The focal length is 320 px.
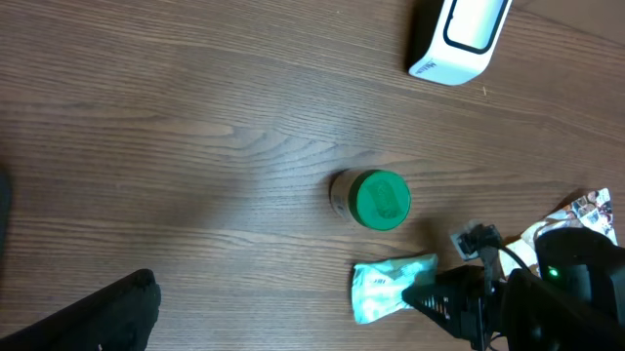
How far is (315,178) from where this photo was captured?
1.329 ft

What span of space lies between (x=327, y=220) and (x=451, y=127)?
0.229 metres

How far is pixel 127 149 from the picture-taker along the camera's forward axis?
1.132 ft

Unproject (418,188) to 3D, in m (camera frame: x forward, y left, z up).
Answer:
(0.447, -0.148, -0.018)

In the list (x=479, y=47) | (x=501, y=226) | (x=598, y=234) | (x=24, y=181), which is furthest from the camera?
(x=501, y=226)

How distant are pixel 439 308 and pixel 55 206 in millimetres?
458

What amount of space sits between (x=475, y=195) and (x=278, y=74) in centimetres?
33.6

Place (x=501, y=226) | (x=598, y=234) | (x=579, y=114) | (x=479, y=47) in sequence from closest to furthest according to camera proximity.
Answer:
(x=598, y=234) < (x=479, y=47) < (x=501, y=226) < (x=579, y=114)

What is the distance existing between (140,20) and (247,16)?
11.8 cm

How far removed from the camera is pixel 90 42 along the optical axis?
33.2cm

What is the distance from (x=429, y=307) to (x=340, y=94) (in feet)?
0.969

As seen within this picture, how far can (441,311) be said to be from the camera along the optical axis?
0.394 meters

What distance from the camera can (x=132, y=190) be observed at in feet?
1.139

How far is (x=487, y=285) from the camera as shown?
1.162ft

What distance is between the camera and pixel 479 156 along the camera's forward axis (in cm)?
47.5

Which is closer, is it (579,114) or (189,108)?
(189,108)

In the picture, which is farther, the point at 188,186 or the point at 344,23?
the point at 344,23

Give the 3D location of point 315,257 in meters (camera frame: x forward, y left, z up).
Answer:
(0.408, -0.003, -0.105)

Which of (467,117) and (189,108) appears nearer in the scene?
(189,108)

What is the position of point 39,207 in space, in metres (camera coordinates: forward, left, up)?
(0.324, 0.283, -0.032)

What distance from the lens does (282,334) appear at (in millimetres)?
400

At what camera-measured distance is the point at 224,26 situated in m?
0.369

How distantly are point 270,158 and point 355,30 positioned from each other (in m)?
0.202
